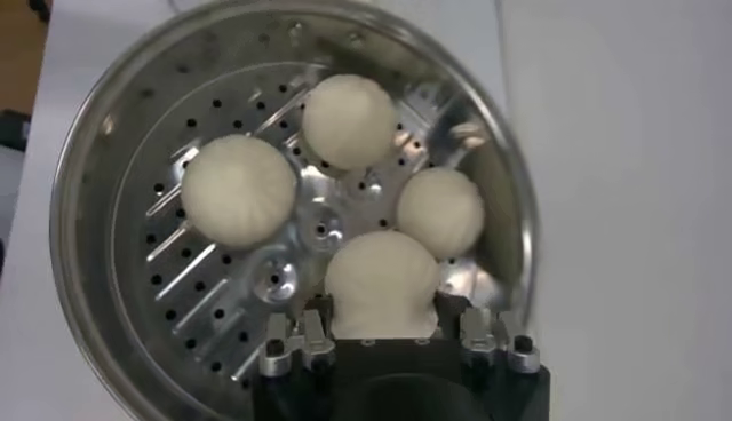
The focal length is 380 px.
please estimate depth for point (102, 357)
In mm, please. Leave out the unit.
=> 171
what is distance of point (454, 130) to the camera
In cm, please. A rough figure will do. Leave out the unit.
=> 32
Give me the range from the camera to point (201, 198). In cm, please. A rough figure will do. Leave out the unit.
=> 23
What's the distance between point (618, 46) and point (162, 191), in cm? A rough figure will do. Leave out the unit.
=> 50
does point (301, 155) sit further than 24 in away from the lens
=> no
